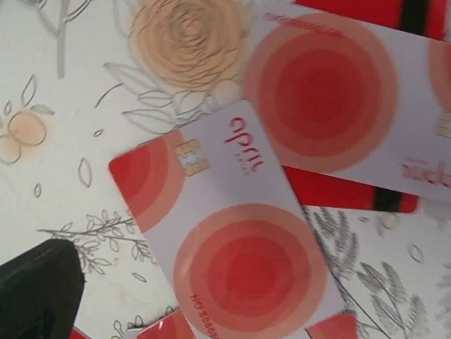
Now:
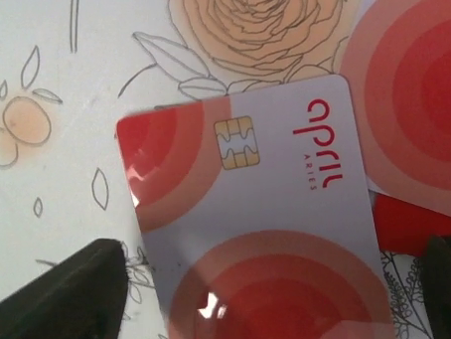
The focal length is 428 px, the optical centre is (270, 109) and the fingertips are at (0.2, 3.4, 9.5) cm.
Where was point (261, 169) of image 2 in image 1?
[211, 170]
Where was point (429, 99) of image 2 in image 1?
[299, 101]
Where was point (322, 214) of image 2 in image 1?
[258, 189]
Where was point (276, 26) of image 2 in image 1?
[202, 55]
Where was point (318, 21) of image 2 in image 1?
[228, 51]
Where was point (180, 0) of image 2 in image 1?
[136, 40]
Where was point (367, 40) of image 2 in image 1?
[257, 65]
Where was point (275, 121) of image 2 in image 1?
[212, 138]
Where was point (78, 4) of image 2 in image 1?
[64, 45]
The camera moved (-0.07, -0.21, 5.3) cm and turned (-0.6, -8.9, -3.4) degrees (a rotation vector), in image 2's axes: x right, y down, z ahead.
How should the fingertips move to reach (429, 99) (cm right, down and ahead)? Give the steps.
Match in image 1: (299, 101)
Lens distortion: small
Corrected for the turn = (299, 101) rotated by (0.6, 8.9, 3.4) degrees = (368, 100)
Parallax in x = 368 − 429 = -61 px
Pixels from centre = 368 − 270 = 98 px
Depth = (focal length × move right − pixels from centre × move ahead) ÷ parallax = (428 × (-0.07) − 98 × 5.3) ÷ (-61) = (-29.96 − 519.4) ÷ (-61) = -549.36 ÷ (-61) = 9.0 cm
Right of the camera = (x − centre x) × depth ÷ focal length = (429 − 270) × 9.0 ÷ 428 = 3.3 cm
Down from the camera = (y − centre y) × depth ÷ focal length = (99 − 109) × 9.0 ÷ 428 = -0.2 cm
Offset = (right, down, depth) − fingertips = (3.3, -0.2, 9.0) − (0.2, 3.4, 9.5) = (3.1, -3.6, -0.5) cm
Between the fingers? no
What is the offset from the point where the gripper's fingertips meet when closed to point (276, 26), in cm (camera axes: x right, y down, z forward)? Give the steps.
Match in image 1: (202, 55)
Lens distortion: small
Corrected for the turn = (202, 55) rotated by (0.6, 8.9, 3.4) degrees = (272, 49)
Parallax in y = 49 − 26 = 23 px
Pixels from centre = 49 − 109 = -60 px
Depth = (focal length × move down − pixels from centre × move ahead) ÷ parallax = (428 × (-0.21) − (-60) × 5.3) ÷ 23 = (-89.88 − (-318)) ÷ 23 = 228.12 ÷ 23 = 9.9 cm
Right of the camera = (x − centre x) × depth ÷ focal length = (276 − 270) × 9.9 ÷ 428 = 0.1 cm
Down from the camera = (y − centre y) × depth ÷ focal length = (26 − 109) × 9.9 ÷ 428 = -1.9 cm
Offset = (right, down, depth) − fingertips = (0.1, -1.9, 9.9) − (0.2, 3.4, 9.5) = (-0.1, -5.3, 0.4) cm
Between the fingers? no
